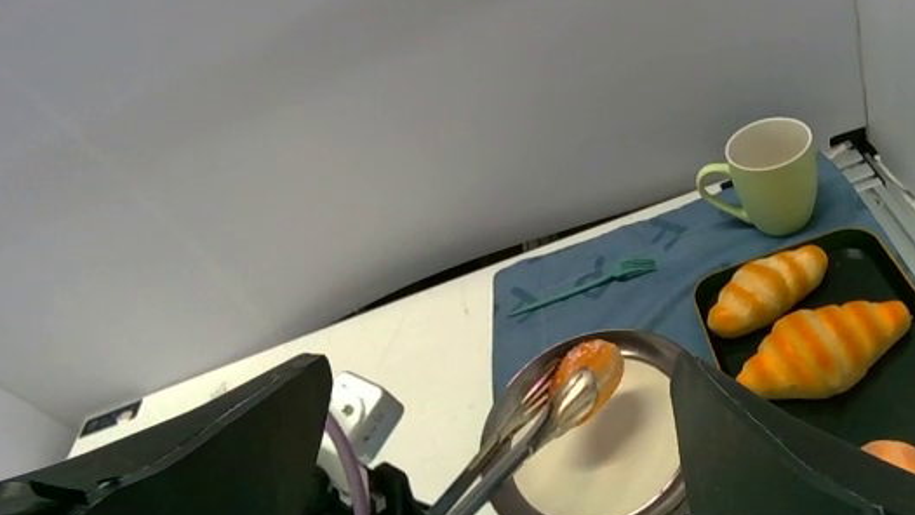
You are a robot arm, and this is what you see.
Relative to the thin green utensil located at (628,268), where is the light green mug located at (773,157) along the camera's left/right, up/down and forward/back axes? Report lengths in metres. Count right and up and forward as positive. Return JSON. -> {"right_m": 0.139, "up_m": 0.112, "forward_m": -0.070}
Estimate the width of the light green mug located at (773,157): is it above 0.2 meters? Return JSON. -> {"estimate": false}
